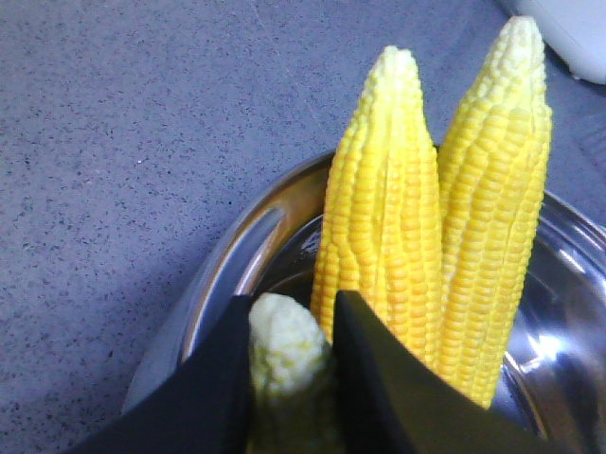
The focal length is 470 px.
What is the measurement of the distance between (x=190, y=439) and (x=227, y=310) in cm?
4.5

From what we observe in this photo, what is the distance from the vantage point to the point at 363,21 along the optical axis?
55.4 cm

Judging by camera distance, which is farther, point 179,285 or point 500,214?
point 179,285

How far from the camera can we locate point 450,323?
19.1 centimetres

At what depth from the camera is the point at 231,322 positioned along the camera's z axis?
0.325 ft

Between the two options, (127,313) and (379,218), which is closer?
(379,218)

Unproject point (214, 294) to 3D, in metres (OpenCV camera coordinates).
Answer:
(-0.025, 0.027, 0.147)

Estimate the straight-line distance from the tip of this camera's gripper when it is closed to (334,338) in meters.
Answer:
0.01

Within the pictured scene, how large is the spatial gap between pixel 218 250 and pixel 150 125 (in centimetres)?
21.4

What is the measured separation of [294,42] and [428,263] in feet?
1.19

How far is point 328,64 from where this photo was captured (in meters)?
0.48

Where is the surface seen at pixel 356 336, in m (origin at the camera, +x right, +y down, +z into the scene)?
(0.013, 0.026, 0.095)

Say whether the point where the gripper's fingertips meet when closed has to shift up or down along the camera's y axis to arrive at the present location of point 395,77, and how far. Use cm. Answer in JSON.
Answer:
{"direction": "up", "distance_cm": 7.7}

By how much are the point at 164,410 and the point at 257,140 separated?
0.32 meters

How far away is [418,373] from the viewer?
8.0cm

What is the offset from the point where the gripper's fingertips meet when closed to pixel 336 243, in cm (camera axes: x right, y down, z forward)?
(1.6, -1.7, 4.9)

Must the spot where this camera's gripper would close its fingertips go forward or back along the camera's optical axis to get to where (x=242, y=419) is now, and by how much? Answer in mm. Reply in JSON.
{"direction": "back", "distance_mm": 20}

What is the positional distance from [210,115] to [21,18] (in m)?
0.15

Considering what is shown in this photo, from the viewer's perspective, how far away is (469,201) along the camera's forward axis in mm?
189

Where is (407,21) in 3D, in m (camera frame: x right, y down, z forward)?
(0.146, -0.237, 0.600)

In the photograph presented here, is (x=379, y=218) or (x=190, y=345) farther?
(x=379, y=218)

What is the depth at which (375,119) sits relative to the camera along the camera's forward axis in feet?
0.55

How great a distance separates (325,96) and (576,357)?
11.62 inches

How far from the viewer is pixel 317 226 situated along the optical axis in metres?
0.19

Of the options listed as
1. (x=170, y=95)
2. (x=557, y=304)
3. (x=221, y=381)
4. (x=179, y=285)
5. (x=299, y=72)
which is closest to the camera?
(x=221, y=381)

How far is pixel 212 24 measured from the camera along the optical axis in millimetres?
437

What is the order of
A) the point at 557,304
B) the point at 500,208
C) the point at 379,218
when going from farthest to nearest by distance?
1. the point at 557,304
2. the point at 500,208
3. the point at 379,218
